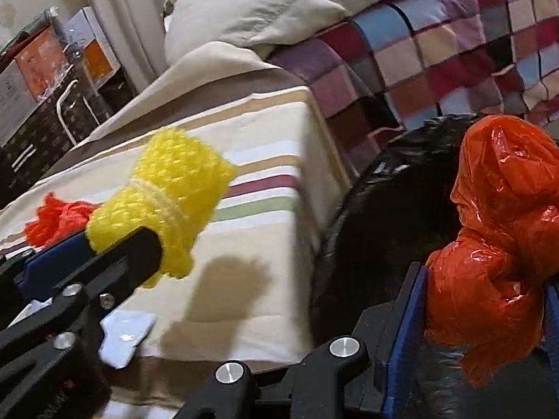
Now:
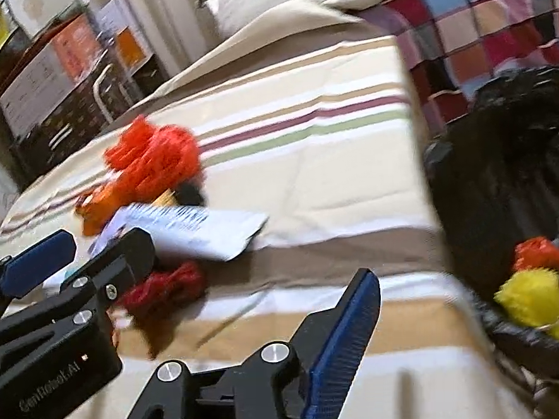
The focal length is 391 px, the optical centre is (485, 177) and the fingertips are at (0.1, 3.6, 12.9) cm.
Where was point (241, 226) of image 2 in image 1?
[130, 330]
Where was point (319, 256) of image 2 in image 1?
[193, 377]
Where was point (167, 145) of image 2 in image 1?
[74, 225]
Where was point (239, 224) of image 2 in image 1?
[127, 327]
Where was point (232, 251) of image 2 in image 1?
[121, 360]
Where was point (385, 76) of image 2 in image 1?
[284, 146]
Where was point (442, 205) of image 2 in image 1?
[354, 283]
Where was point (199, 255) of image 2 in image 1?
[97, 356]
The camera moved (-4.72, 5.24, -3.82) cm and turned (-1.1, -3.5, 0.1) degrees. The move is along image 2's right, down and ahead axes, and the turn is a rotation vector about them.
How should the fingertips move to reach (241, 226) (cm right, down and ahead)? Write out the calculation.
In image 1: (130, 330)
Lens distortion: too large to triangulate
Depth by eye ≈ 18.1 cm
Right of the camera ≈ -13.2 cm
Down from the camera ≈ 2.6 cm
Offset = (right, down, depth) - fingertips = (-13.2, 2.6, 18.1) - (0.1, 3.6, 12.9) = (-13.3, -1.0, 5.2) cm
Between the fingers? no
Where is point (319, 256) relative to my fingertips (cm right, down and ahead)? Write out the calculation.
In image 1: (193, 377)
Lens distortion: too large to triangulate
Depth by eye ≈ 17.1 cm
Right of the camera ≈ -7.8 cm
Down from the camera ≈ 3.8 cm
Offset = (right, down, depth) - fingertips = (-7.8, 3.8, 17.1) - (0.1, 3.6, 12.9) = (-7.9, 0.2, 4.2) cm
Between the fingers? no
